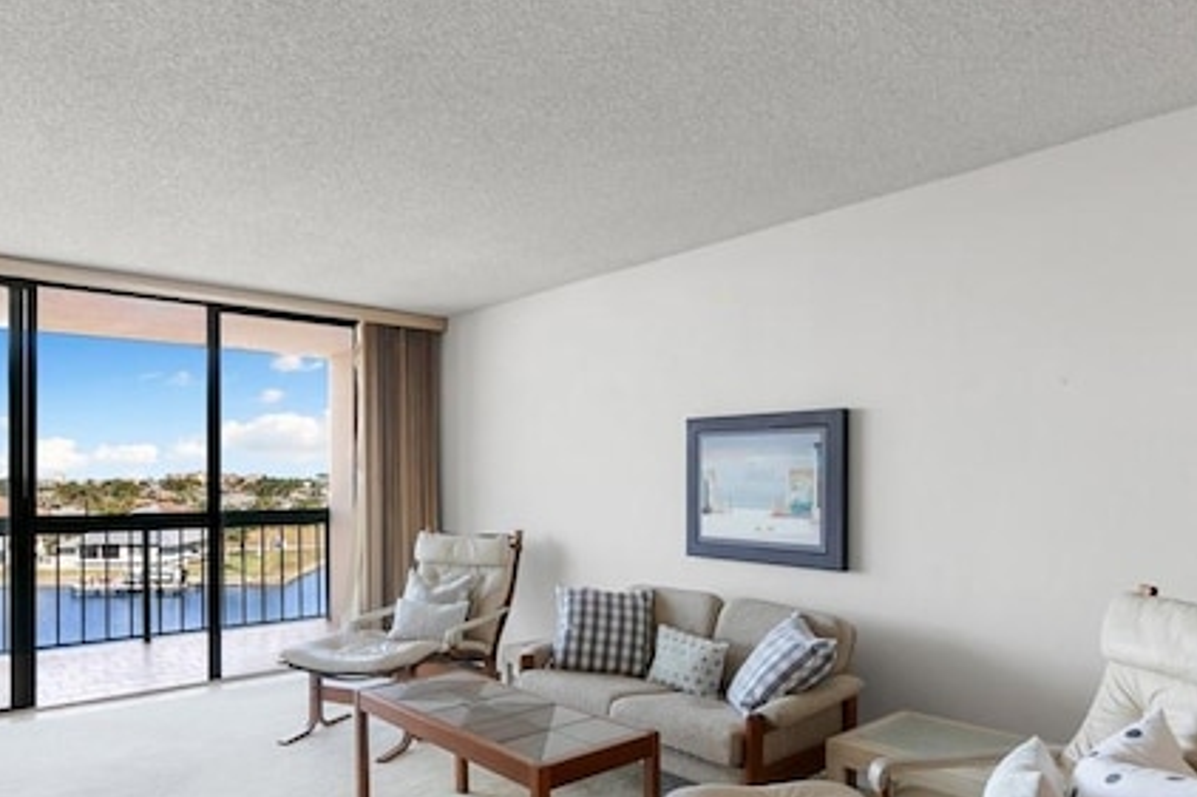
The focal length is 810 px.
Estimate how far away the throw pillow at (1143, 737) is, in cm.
190.1
